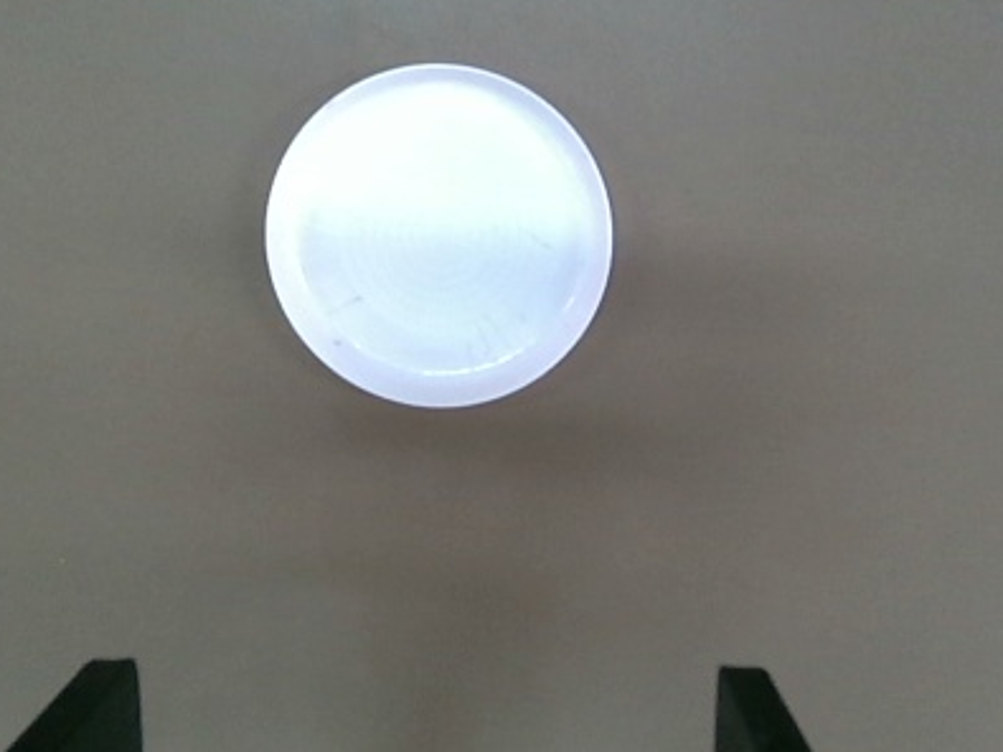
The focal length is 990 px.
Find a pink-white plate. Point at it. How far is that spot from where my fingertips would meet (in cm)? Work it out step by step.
Where the fingertips would meet: pixel (436, 689), depth ≈ 16.4 cm
Pink-white plate: pixel (443, 235), depth ≈ 54.0 cm
Forward = object depth - fingertip depth = 54.0 - 16.4 = 37.6 cm
Right of the fingertips ≈ -2.1 cm
Down from the fingertips ≈ -11.3 cm
Straight-line distance = √(forward² + right² + down²) = √(37.6² + (-2.1)² + (-11.3)²) = 39.3 cm
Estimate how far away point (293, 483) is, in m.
0.58
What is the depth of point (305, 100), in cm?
52.4
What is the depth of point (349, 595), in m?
0.60
